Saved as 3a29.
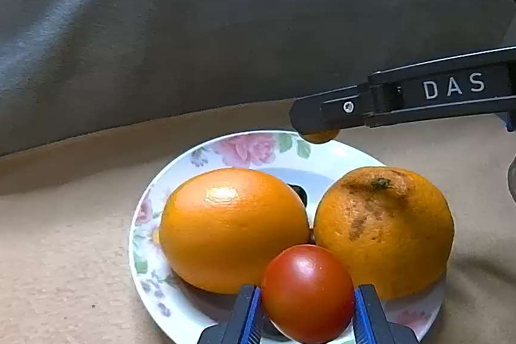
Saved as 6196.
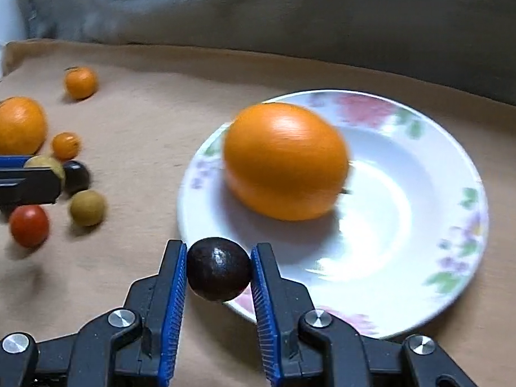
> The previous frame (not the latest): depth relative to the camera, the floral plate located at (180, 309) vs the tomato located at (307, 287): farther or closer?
farther
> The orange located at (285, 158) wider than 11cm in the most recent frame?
no
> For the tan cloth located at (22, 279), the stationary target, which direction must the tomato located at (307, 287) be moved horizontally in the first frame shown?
left
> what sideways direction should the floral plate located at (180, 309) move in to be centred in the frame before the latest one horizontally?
right
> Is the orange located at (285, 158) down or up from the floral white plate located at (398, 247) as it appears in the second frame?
up
